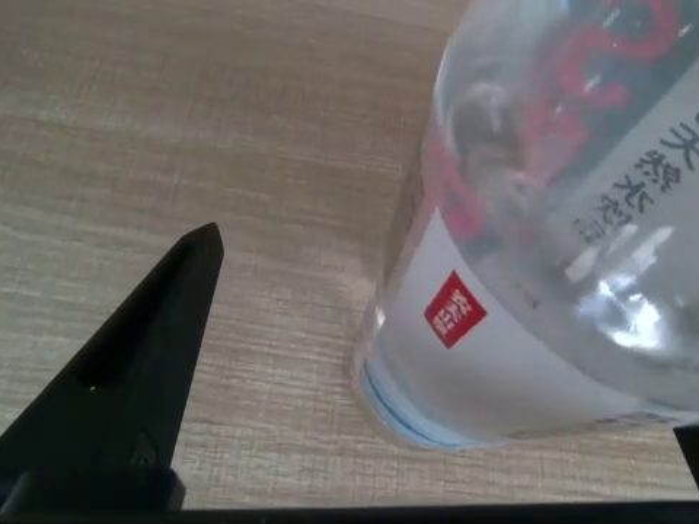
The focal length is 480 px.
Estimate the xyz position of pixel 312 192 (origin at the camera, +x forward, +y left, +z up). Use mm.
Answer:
(219, 16, 32)

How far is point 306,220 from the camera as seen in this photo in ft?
0.699

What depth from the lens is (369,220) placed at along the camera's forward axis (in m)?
0.218

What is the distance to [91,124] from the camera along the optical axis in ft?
0.701

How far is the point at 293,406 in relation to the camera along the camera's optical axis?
0.181 m

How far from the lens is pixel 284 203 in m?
0.215

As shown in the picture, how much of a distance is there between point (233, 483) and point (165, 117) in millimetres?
161

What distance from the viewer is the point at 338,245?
0.211 m

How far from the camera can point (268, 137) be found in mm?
226

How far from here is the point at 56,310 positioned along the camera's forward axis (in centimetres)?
18.3

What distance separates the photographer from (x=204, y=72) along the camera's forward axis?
234 mm

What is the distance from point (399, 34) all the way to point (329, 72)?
0.052 m

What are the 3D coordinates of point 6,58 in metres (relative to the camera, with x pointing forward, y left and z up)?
(0.218, 0.154, 0.091)

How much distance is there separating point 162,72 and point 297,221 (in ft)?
0.332

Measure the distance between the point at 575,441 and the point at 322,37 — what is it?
233 millimetres

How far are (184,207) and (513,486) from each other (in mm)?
177

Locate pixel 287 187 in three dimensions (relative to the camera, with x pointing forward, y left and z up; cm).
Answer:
(21.8, 2.8, 3.4)

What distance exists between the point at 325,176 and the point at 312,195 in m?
0.012
